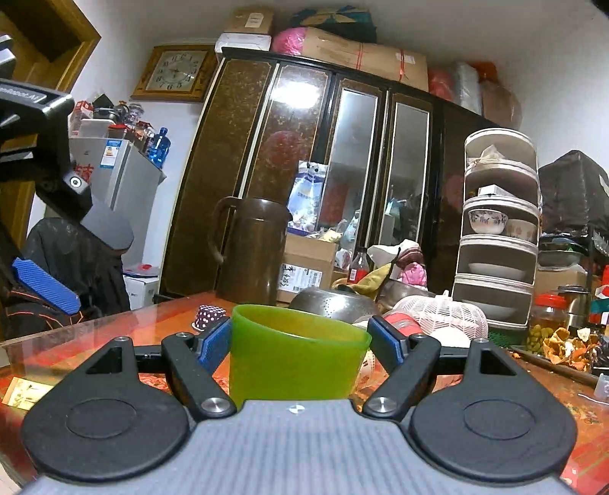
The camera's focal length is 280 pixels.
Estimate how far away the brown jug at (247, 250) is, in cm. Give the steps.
Actual size ≈ 19.0 cm
Edge pixels: (208, 243), (282, 257)
Size in the image = √((282 − 208)² + (257 − 243)²) = 75 px
Depth = focal length × actual size ÷ size in the image = 280 × 19.0 ÷ 75 = 70.9 cm
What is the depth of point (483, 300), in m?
0.61
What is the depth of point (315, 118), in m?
1.36
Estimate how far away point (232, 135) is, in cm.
132.3
